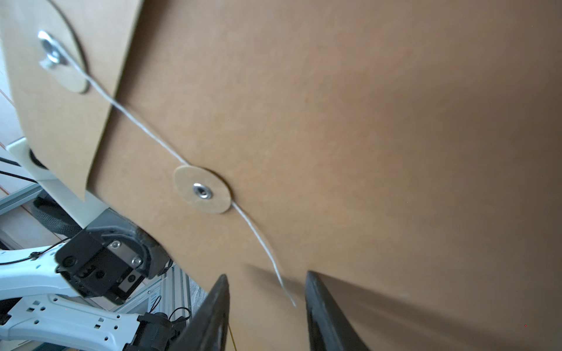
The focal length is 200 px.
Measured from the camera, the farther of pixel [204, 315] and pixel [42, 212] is pixel [42, 212].
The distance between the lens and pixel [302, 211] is 76 millimeters.
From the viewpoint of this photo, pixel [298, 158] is 64 millimeters away.
